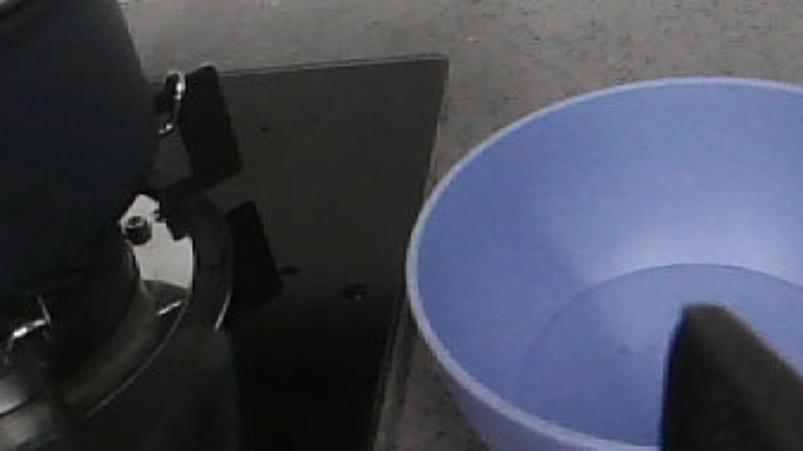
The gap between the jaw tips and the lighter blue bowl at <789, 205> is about 267 millimeters.
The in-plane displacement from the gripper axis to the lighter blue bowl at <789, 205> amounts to 107 millimeters right and 92 millimeters down.
